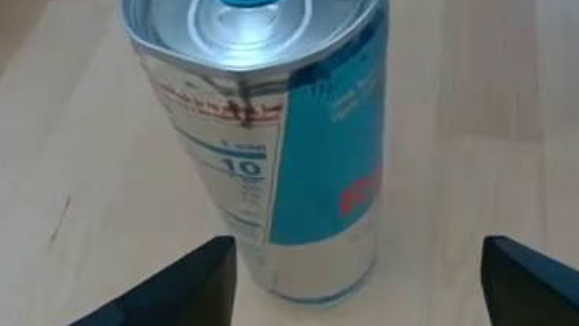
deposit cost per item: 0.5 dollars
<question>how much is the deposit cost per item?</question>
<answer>0.5 dollars</answer>
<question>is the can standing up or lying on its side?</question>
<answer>standing upright</answer>
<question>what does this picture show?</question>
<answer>a blue and silver drink can on a light wooden surface, with the dark tips of a gripper on either side of it.</answer>
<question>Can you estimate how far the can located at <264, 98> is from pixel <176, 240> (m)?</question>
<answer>0.137</answer>
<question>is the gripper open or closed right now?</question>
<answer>the gripper is open.</answer>
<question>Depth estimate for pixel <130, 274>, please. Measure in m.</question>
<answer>0.216</answer>
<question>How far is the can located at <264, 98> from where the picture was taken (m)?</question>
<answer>0.099</answer>
